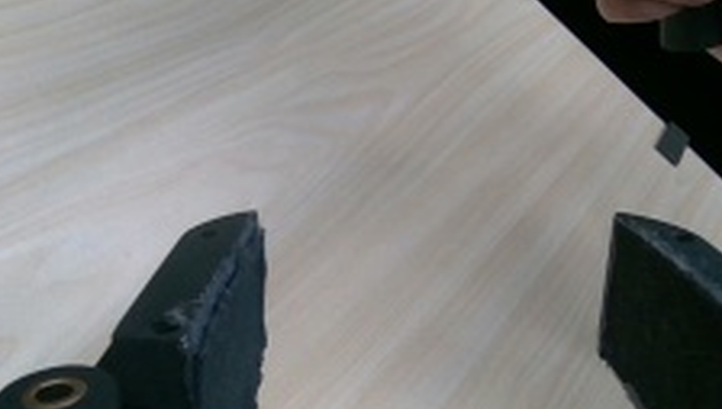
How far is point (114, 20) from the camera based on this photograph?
0.34 m

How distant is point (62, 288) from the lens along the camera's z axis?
256 millimetres

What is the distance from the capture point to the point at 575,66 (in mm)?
513

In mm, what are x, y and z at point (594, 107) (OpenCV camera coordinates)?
(165, -68, 493)

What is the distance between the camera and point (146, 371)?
0.07 metres

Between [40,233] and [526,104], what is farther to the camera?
[526,104]

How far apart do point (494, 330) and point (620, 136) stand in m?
0.22

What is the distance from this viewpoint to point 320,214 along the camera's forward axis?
1.082 ft

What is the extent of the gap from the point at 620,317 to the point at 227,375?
0.05m

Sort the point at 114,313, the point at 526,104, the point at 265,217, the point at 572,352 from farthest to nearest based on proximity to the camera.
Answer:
1. the point at 526,104
2. the point at 572,352
3. the point at 265,217
4. the point at 114,313

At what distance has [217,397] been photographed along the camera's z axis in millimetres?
76

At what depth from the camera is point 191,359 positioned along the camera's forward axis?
7.0 cm

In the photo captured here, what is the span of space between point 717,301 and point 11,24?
316 mm

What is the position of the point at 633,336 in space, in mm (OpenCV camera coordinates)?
(36, 17, 91)

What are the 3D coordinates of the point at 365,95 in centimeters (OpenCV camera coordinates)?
(0.3, -6.1, 39.0)

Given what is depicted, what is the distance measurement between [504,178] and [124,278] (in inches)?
8.85

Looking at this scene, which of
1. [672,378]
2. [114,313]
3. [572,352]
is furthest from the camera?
[572,352]

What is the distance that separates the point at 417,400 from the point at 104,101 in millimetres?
188

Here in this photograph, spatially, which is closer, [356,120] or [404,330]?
[404,330]

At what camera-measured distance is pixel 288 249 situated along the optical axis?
0.31 meters

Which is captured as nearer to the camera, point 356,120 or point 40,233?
point 40,233

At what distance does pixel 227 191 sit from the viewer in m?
0.31

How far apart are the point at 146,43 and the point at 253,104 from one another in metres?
0.06
